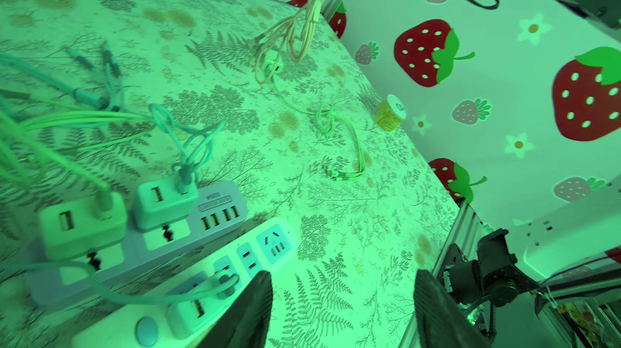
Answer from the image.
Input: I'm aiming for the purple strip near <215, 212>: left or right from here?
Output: Left
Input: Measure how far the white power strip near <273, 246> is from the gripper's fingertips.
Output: 21.9 cm
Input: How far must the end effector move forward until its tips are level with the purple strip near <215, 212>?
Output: 14.7 cm
